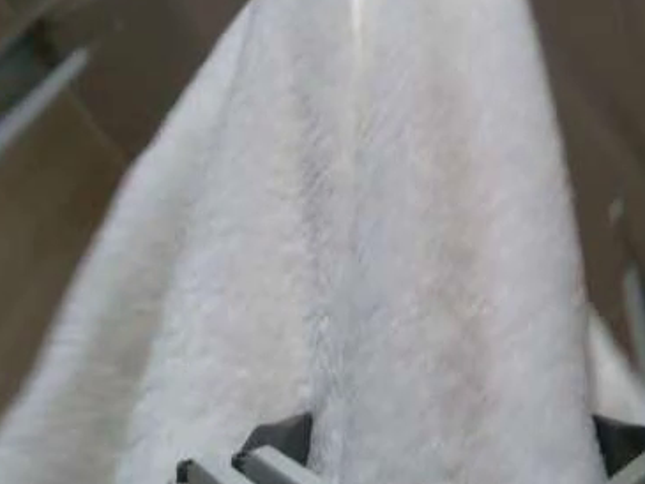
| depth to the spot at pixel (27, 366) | 90cm. |
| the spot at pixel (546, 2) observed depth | 80cm. |
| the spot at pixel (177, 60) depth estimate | 100cm. |
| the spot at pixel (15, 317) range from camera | 91cm. |
